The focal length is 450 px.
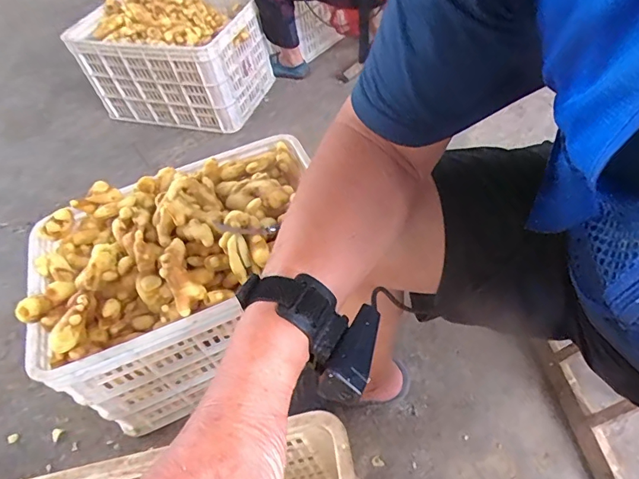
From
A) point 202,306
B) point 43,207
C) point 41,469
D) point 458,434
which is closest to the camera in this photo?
point 202,306

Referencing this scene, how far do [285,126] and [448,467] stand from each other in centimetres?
108.2

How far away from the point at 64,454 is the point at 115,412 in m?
0.168

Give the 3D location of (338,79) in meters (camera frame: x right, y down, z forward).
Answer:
(0.066, -0.545, 1.533)

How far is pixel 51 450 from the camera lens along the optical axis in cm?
86.5

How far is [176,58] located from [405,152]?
1147 mm

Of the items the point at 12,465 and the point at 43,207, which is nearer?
the point at 12,465

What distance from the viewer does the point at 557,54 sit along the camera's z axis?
24.0 centimetres

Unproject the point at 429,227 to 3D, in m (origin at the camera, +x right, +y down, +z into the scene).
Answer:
(0.105, -0.012, 0.423)

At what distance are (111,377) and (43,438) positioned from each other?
0.313 m

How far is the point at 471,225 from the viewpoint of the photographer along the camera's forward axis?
1.459ft

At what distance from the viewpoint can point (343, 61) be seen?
1543 millimetres

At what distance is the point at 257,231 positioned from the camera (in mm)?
727

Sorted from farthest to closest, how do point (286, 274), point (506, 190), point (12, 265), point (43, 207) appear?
point (43, 207)
point (12, 265)
point (506, 190)
point (286, 274)

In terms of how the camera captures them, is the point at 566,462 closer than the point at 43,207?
Yes

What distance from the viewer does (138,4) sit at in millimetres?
1465

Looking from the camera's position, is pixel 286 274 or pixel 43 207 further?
pixel 43 207

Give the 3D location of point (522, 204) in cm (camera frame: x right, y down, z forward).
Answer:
(21.0, -3.7, 45.3)

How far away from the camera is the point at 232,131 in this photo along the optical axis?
4.712ft

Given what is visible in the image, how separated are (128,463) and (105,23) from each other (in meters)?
1.365

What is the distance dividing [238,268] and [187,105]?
35.12 inches

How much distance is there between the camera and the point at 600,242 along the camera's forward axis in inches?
12.30

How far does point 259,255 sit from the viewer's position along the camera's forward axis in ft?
2.289
